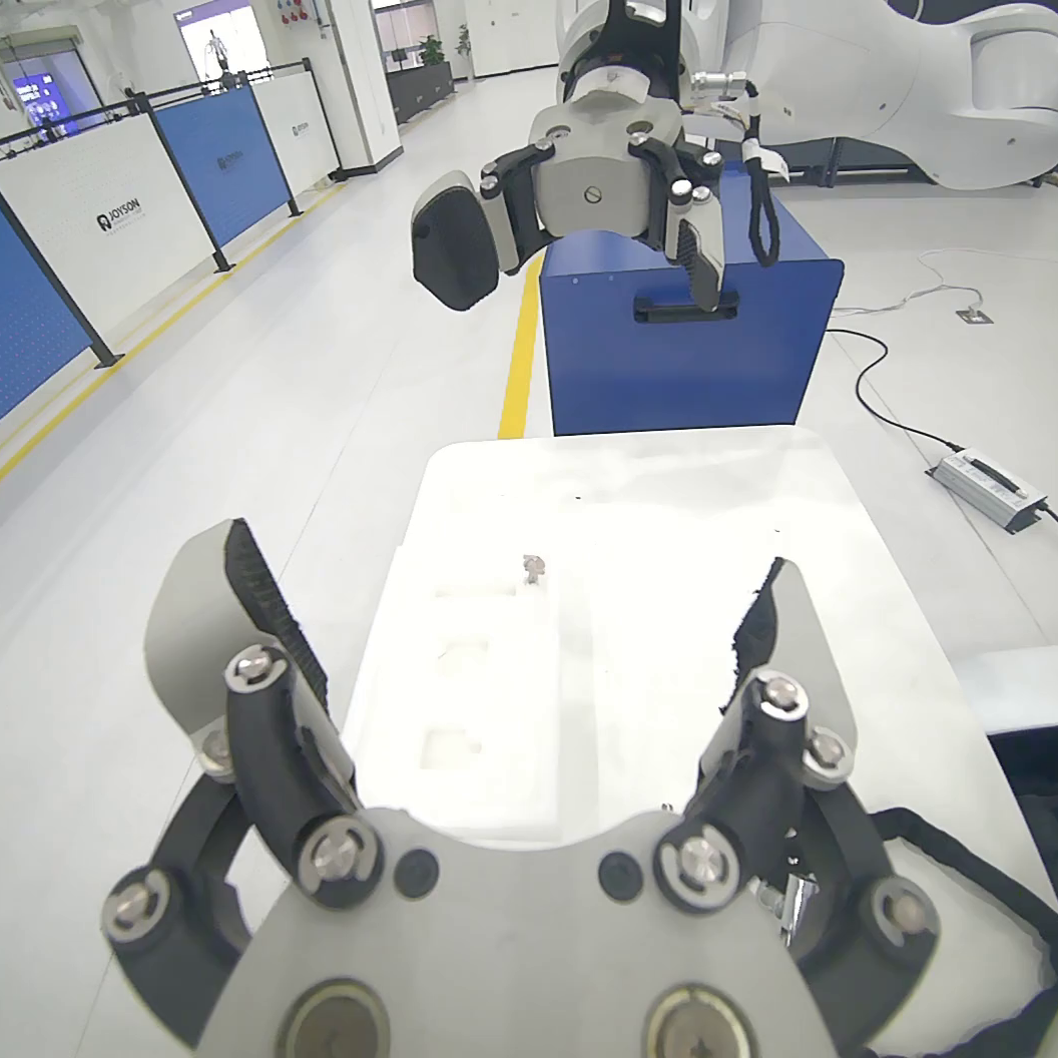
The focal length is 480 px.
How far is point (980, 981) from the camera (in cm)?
28.9
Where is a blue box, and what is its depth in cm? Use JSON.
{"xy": [618, 373], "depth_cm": 75.6}
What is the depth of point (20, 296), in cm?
226.4
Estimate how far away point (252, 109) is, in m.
3.90
